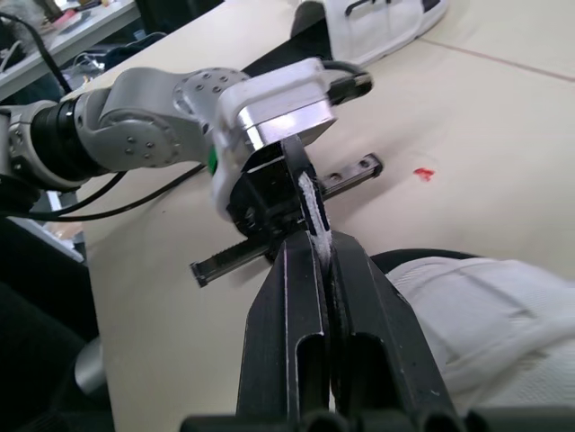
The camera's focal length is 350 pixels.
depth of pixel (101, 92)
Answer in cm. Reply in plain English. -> Pixel (101, 92) has a depth from the camera of 23.7 centimetres.
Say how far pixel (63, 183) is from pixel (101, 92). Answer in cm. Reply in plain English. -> Pixel (63, 183) and pixel (101, 92) sit about 7.8 centimetres from each other.
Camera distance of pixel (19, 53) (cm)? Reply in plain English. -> The distance from the camera to pixel (19, 53) is 107.8 centimetres.
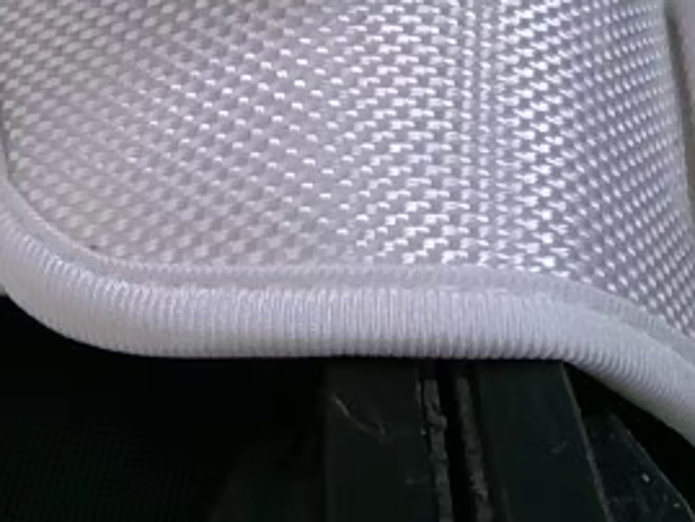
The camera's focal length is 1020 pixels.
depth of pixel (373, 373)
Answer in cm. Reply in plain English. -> Pixel (373, 373) has a depth from the camera of 7.0 centimetres.
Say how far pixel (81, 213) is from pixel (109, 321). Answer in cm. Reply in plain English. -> Pixel (81, 213) and pixel (109, 321) sit about 1.2 centimetres from each other.
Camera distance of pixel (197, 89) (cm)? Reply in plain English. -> The distance from the camera to pixel (197, 89) is 8.5 centimetres.
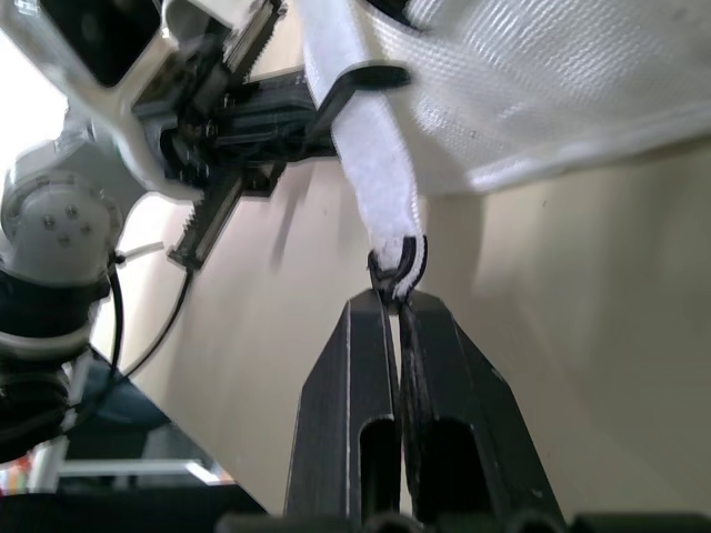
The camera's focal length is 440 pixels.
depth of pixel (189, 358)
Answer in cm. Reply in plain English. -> Pixel (189, 358) has a depth from the camera of 30.9 centimetres.
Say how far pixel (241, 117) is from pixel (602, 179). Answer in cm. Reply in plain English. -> Pixel (241, 117) and pixel (602, 179) sit about 12.0 centimetres from each other.
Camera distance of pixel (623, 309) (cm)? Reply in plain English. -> The distance from the camera to pixel (623, 309) is 11.0 centimetres.
